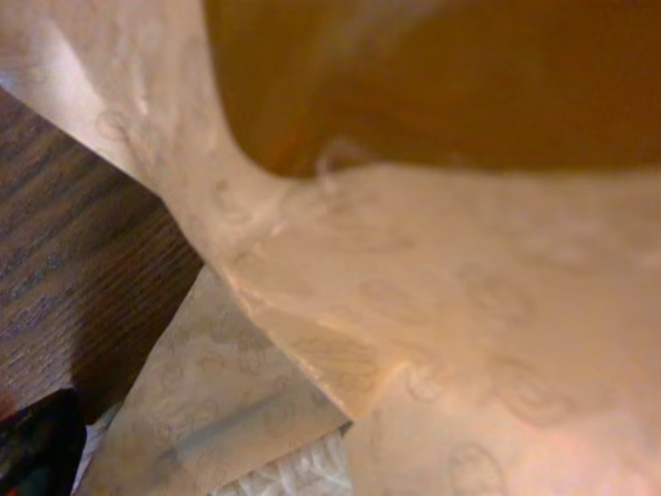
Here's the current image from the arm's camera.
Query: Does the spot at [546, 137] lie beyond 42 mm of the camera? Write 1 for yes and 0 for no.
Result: 1
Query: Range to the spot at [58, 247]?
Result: 85 mm
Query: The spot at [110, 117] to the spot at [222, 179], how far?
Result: 22 mm
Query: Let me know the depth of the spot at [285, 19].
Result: 71 mm
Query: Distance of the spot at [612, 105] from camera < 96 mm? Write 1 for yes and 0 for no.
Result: 1
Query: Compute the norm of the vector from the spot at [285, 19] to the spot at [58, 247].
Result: 60 mm
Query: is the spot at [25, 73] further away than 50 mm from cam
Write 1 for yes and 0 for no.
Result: 1
